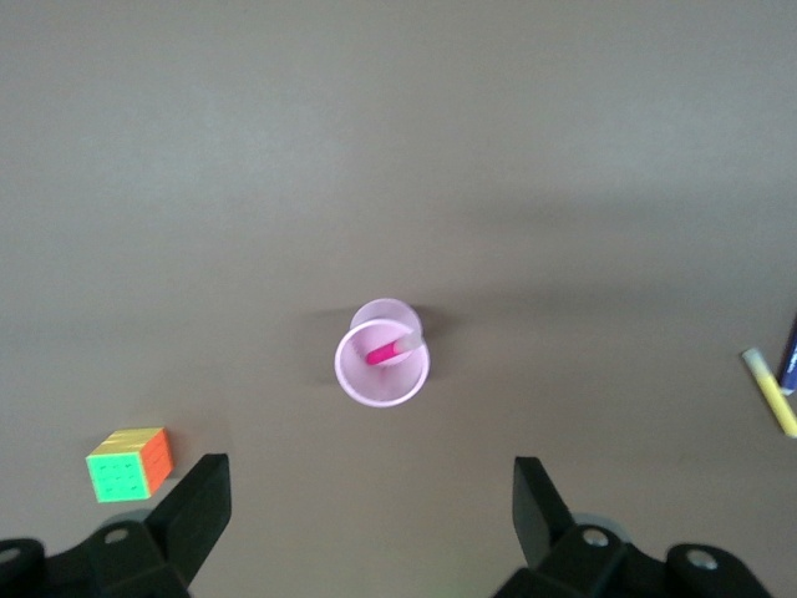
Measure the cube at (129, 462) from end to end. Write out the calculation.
True span ≈ 8.1 cm
Edges: (126, 430), (133, 500)
Span in pixels = √((133 − 126)² + (500 − 430)²) = 70 px
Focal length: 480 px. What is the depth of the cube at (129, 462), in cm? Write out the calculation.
Depth = focal length × true span / span in pixels = 480 × 8.1 / 70 = 55.5 cm
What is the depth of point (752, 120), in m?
0.50
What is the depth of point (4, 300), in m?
0.55
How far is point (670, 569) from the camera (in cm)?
9.6
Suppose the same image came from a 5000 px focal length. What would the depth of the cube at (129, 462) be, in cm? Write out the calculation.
Depth = focal length × true span / span in pixels = 5000 × 8.1 / 70 = 578.6 cm
